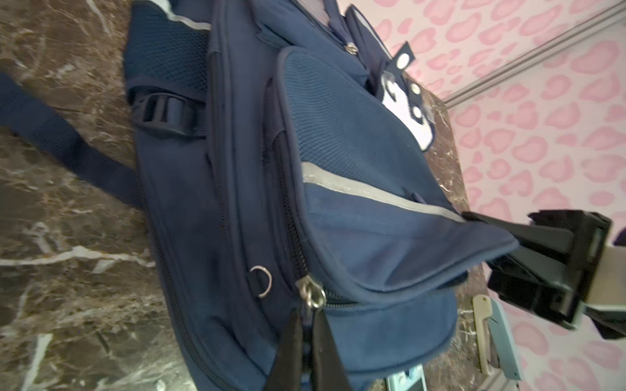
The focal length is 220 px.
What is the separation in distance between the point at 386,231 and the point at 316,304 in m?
0.08

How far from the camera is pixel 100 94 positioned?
186 millimetres

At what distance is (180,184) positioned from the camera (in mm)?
161

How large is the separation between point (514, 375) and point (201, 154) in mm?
688

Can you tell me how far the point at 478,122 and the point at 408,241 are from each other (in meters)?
0.80

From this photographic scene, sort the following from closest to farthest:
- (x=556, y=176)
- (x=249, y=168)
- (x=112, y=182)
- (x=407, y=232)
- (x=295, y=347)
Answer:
(x=295, y=347) → (x=249, y=168) → (x=407, y=232) → (x=112, y=182) → (x=556, y=176)

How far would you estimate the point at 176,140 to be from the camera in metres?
0.17

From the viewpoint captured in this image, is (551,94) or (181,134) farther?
(551,94)

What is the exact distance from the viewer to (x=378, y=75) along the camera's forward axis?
241mm

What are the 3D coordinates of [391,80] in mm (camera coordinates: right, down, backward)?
(102, -126, -258)

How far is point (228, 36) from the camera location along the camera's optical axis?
151mm

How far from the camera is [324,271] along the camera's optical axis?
0.09 meters

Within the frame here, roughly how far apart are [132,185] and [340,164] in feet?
0.57

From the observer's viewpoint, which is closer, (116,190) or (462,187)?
(116,190)

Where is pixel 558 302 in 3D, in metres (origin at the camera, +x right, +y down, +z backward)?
(0.230, 0.091, -0.199)

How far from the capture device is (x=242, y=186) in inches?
4.50

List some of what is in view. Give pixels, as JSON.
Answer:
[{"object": "mesh pocket", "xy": [356, 152]}]

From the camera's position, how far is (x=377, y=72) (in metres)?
0.24
